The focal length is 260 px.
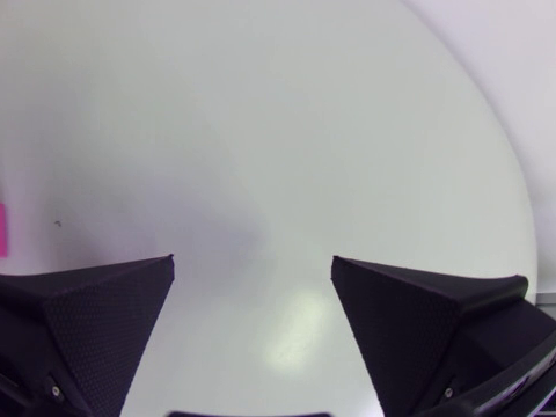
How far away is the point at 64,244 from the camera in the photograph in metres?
0.105

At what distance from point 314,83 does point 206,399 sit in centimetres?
21.9

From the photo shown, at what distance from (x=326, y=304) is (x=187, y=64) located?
17.5cm

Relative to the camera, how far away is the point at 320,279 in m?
0.156

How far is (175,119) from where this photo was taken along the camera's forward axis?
0.136 meters

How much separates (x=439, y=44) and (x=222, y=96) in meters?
0.359

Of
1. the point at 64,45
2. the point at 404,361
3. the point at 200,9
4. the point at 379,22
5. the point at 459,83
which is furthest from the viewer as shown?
the point at 459,83

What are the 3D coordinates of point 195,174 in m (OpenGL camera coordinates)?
(-0.045, 0.018, -0.137)

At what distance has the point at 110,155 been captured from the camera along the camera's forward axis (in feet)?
0.394

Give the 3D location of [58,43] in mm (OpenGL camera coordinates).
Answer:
(-152, 115, -108)

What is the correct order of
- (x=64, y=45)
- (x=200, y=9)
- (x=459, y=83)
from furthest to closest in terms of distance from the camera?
(x=459, y=83)
(x=200, y=9)
(x=64, y=45)

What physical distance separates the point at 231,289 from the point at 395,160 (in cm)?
15.6

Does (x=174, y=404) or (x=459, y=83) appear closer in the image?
(x=174, y=404)

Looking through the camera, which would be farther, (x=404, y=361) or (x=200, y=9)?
(x=200, y=9)

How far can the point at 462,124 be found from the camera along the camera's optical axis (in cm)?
25.9

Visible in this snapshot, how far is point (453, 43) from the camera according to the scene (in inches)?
11.54

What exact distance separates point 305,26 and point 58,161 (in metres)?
0.210

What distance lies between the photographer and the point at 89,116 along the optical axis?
117 mm

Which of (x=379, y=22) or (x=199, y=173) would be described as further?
(x=379, y=22)

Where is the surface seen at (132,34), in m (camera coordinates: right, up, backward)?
(-0.097, 0.118, -0.130)

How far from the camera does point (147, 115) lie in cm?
13.0

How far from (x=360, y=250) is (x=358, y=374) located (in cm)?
9.4

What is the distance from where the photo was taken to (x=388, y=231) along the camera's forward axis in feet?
0.598
